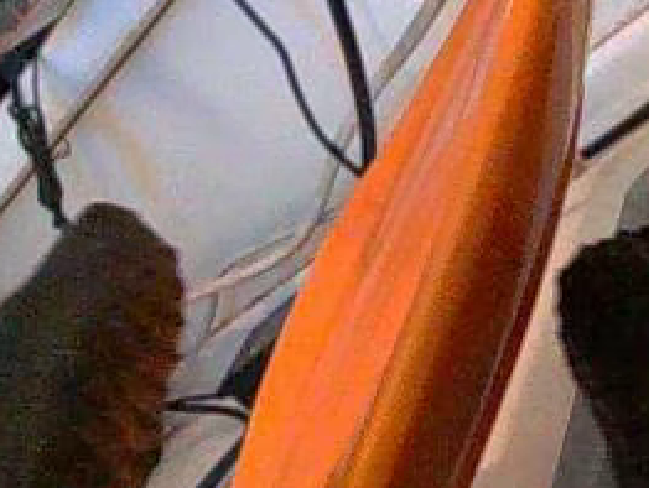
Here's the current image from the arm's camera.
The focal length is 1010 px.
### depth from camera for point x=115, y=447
7.5 centimeters.

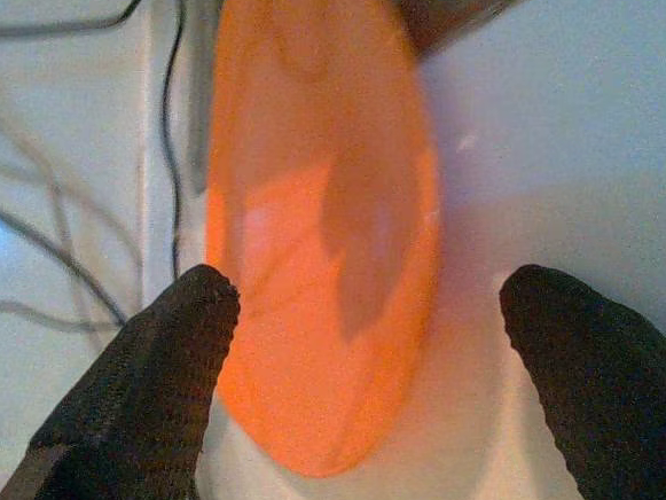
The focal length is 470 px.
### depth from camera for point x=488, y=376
11.5 centimeters.

